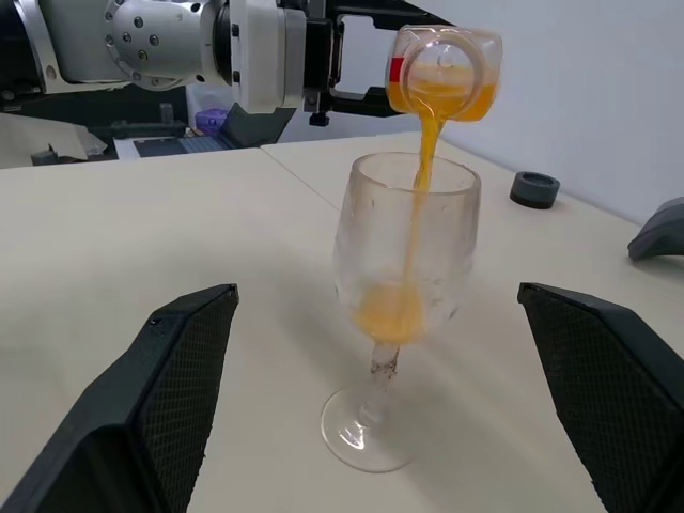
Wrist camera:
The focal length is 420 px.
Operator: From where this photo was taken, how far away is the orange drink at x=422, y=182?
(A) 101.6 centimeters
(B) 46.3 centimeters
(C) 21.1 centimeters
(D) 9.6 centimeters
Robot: C
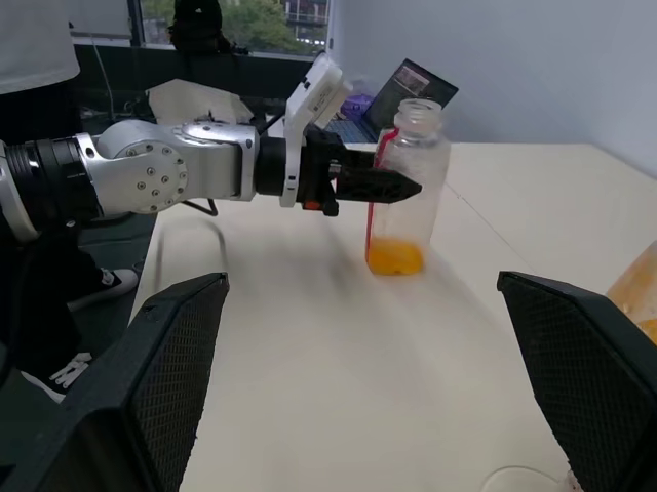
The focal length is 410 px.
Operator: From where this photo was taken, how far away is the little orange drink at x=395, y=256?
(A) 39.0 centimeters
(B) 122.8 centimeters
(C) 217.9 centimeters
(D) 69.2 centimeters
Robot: A
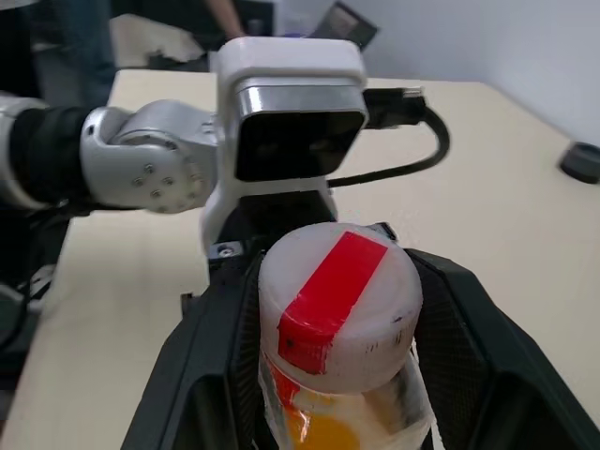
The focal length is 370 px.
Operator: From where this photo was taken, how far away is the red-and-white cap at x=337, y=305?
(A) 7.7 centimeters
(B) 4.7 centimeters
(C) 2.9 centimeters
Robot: A
